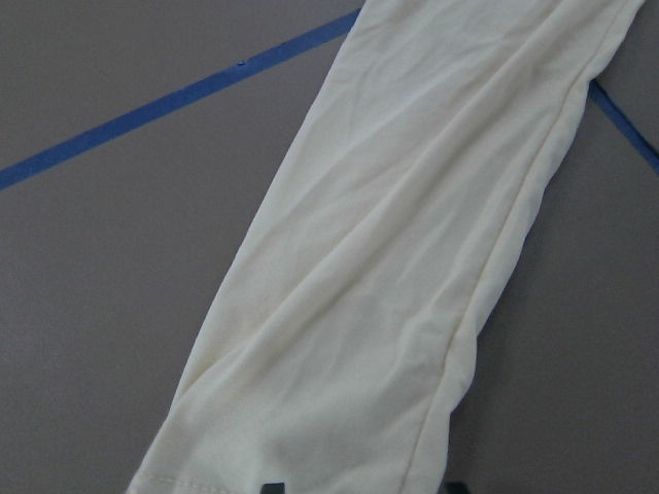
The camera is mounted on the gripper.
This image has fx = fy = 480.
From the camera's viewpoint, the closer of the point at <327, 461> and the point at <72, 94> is the point at <327, 461>.
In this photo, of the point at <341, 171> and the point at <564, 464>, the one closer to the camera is the point at <564, 464>.
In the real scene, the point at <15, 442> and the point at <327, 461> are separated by 12 cm, point to point.
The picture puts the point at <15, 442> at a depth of 18 cm.
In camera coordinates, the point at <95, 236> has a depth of 20 cm.
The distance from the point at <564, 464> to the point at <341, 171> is 14 cm.
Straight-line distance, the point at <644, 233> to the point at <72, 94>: 26 cm.
